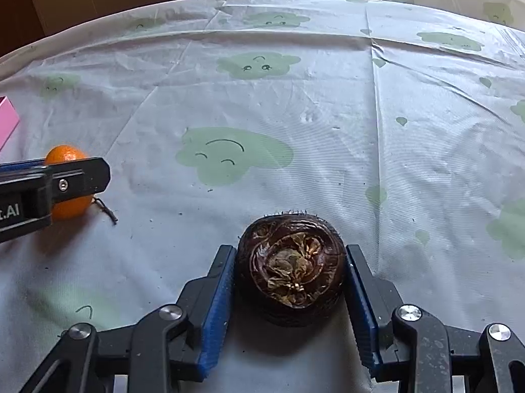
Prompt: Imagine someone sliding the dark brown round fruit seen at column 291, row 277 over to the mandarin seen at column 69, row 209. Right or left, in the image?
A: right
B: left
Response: B

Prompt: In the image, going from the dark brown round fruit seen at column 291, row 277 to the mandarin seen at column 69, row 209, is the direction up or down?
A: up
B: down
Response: A

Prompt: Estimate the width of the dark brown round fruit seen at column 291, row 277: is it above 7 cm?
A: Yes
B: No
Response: B

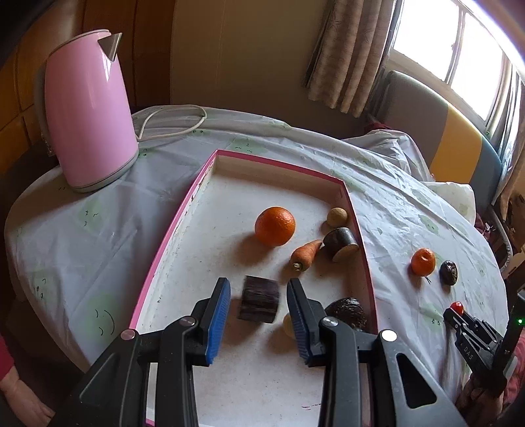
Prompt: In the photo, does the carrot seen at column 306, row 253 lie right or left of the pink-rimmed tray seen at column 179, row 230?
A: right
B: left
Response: A

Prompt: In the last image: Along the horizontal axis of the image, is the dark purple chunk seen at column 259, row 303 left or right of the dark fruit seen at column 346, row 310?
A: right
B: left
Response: B

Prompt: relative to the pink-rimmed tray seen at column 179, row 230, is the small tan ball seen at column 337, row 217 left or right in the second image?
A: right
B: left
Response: A

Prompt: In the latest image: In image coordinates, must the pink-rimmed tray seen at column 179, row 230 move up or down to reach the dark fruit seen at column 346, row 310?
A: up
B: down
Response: B

